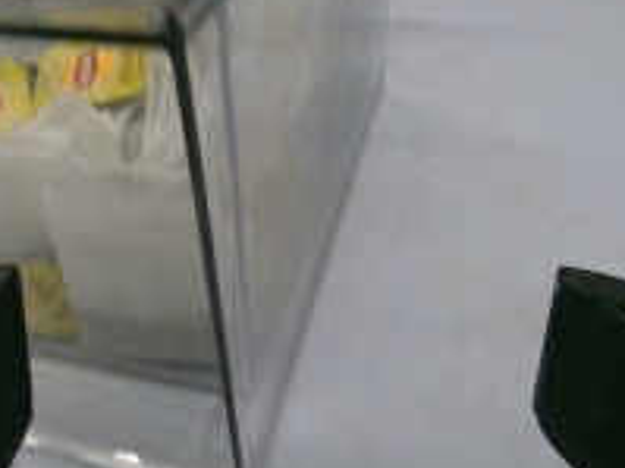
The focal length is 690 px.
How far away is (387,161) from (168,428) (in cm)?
12.3

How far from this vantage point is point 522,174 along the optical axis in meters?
0.235

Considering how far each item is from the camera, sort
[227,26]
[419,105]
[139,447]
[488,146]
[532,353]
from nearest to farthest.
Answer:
[227,26] < [139,447] < [532,353] < [488,146] < [419,105]

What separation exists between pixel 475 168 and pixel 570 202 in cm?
3.1

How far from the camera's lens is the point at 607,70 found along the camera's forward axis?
283 millimetres

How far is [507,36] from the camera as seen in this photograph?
0.306 meters

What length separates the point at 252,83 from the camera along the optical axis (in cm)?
10.7

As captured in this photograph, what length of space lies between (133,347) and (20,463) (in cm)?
3.9

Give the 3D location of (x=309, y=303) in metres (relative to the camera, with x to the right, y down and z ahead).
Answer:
(-0.001, 0.019, 0.191)

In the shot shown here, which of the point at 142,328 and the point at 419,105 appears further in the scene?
the point at 419,105

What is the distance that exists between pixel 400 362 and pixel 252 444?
45mm

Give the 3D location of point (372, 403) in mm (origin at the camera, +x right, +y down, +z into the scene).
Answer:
(14, 42, 168)

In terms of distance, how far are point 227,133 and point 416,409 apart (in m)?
0.097

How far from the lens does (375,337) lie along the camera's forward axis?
18.3cm

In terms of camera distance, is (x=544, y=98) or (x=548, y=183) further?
(x=544, y=98)

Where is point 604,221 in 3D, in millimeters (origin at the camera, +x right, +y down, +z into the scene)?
(86, -3, 217)

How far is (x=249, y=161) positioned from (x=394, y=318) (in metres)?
0.090

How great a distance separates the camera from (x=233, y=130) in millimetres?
99

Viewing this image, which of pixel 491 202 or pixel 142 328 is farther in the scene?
pixel 491 202

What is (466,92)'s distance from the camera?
273 mm

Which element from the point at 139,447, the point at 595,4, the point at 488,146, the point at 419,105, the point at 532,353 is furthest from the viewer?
the point at 595,4

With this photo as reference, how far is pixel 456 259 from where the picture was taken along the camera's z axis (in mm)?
205

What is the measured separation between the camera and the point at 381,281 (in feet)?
0.652
